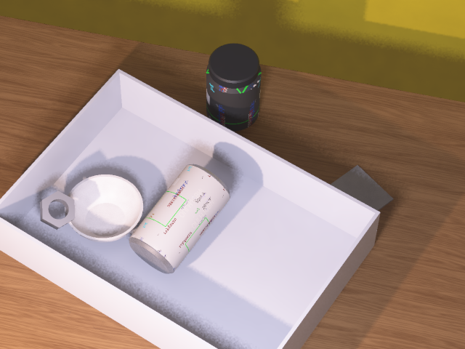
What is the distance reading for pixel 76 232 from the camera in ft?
5.607

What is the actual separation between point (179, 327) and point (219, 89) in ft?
1.080

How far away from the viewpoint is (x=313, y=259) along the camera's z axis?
67.99 inches

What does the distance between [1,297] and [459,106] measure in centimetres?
63.9

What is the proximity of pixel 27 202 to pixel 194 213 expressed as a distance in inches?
8.45

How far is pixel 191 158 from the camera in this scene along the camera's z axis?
1807 millimetres

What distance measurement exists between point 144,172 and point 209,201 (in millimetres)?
140

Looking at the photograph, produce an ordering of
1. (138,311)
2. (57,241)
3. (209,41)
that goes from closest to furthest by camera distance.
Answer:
1. (138,311)
2. (57,241)
3. (209,41)

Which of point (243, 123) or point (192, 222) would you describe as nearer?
point (192, 222)

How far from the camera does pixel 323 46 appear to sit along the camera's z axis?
2119 millimetres

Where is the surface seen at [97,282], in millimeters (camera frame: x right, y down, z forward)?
(-153, 123, 1627)

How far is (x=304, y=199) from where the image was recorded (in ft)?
5.748

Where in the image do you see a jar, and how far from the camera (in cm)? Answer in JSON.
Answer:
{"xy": [233, 86], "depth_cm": 175.6}

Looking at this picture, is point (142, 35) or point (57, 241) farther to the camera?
point (142, 35)

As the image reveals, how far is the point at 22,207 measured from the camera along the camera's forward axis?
5.698ft

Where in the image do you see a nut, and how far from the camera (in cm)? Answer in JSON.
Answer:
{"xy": [65, 202], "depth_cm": 169.8}

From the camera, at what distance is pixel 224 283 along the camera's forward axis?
170.6cm

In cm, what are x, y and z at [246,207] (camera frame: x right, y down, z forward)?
(1.8, 4.1, 176.7)

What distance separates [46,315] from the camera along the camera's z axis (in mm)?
1682
